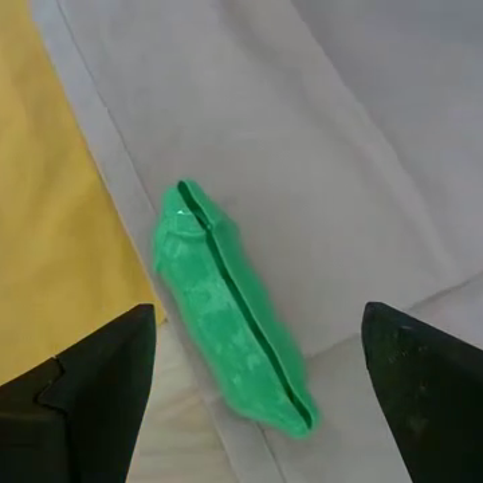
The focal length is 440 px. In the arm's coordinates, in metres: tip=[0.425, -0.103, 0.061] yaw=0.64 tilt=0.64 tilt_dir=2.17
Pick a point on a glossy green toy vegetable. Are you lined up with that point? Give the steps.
Glossy green toy vegetable: at (247, 346)
Spot straight below the gripper: (235, 334)
Gap right in the image ≈ 0.004 m
Gap up in the image ≈ -0.004 m
Image right, in the arm's axes = (cos(yaw), sin(yaw)) = (cos(0.64), sin(0.64)) = (0.802, 0.597)
Image up, in the arm's axes = (-sin(yaw), cos(yaw)) = (-0.597, 0.802)
Move = gap right × image right + gap up × image up = 0.004 × (0.802, 0.597) + (-0.004) × (-0.597, 0.802) = (0.006, -0.001) m
Goal = tip + move = (0.425, -0.103) + (0.006, -0.001) = (0.431, -0.104) m
Distance to move = √(0.006² + (-0.001)²) = 0.006 m
Lined up (within 0.02 m)? 0.006 < 0.02, so yes
